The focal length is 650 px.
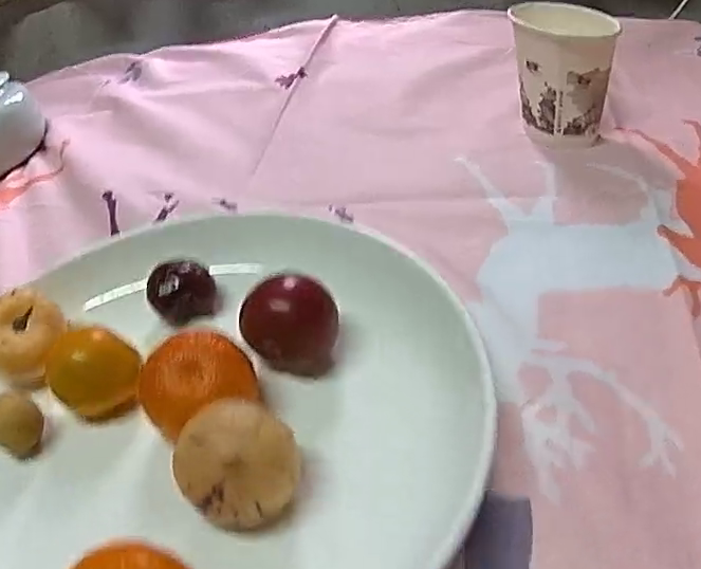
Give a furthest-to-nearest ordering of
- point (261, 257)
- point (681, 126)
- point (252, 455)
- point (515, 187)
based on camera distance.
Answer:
point (681, 126) → point (515, 187) → point (261, 257) → point (252, 455)

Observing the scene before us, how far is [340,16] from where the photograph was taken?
1.097 metres

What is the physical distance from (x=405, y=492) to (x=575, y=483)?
0.203 feet

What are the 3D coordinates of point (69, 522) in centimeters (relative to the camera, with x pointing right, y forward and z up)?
(-10.8, 22.1, -9.0)

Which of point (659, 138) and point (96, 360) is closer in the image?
point (96, 360)

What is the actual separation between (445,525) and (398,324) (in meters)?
0.103

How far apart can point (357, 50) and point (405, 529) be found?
0.485 meters

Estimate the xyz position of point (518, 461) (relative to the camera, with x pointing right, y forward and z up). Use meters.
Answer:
(0.062, 0.224, -0.061)

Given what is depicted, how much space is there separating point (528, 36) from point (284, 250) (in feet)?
0.679

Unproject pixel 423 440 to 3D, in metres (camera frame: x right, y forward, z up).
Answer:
(0.026, 0.225, -0.054)

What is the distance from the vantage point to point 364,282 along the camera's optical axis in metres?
0.285

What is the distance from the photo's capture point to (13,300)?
0.279 meters

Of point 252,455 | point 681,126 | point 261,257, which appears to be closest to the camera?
point 252,455

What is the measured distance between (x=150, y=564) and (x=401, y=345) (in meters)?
0.135

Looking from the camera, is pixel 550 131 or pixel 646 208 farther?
pixel 550 131

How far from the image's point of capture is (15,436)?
238mm

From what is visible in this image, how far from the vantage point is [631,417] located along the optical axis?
0.231 m

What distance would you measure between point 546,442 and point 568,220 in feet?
0.491

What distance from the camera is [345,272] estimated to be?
0.293 metres

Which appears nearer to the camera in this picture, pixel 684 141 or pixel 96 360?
pixel 96 360

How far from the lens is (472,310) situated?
290 mm

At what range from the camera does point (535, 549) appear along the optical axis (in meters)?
0.196

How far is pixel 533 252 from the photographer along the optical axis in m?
0.320
